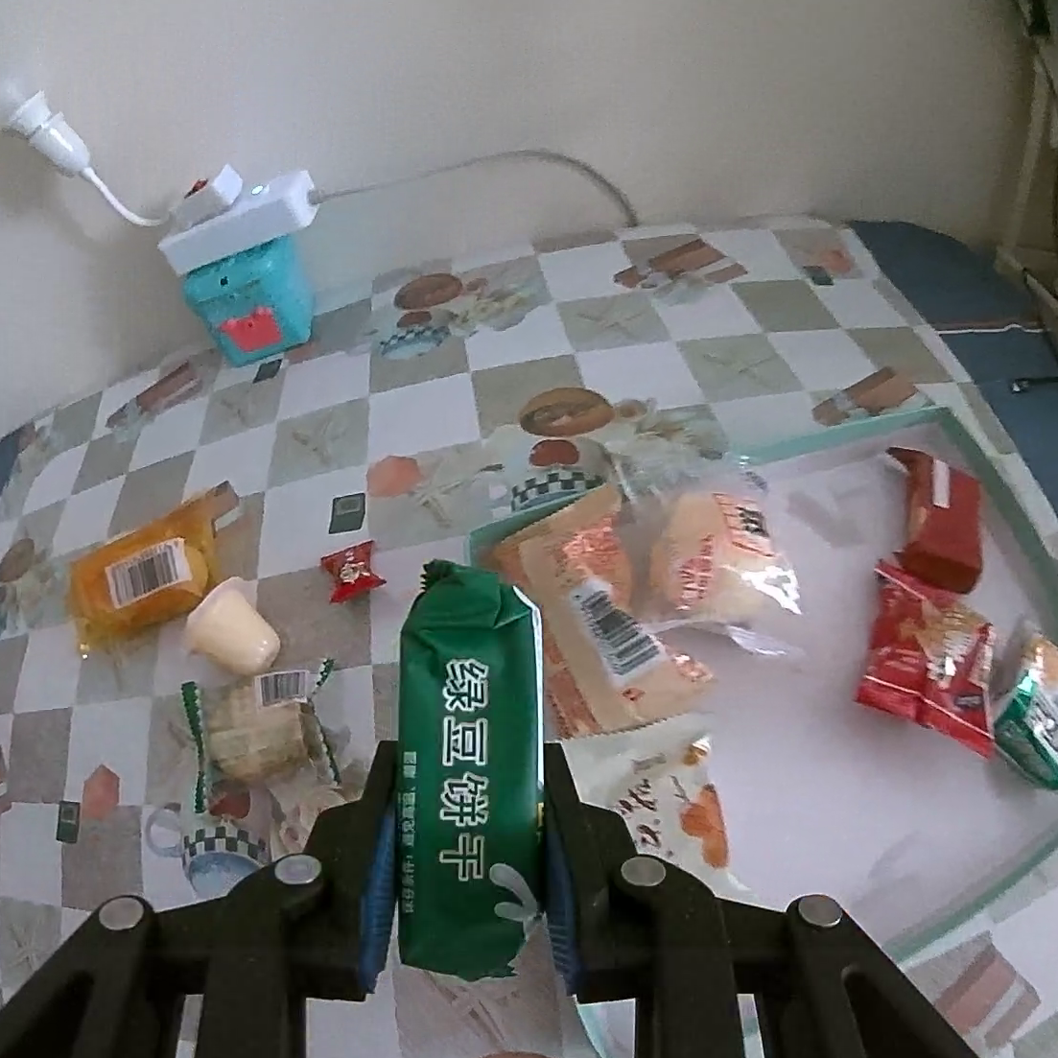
- Measured from the camera, is the small red sweet at 353,574 closer or farther than the green biscuit packet at 470,644?
- farther
- Is the green biscuit packet at 470,644 narrow enough for the robot's fingers, which open to 5 cm?
- yep
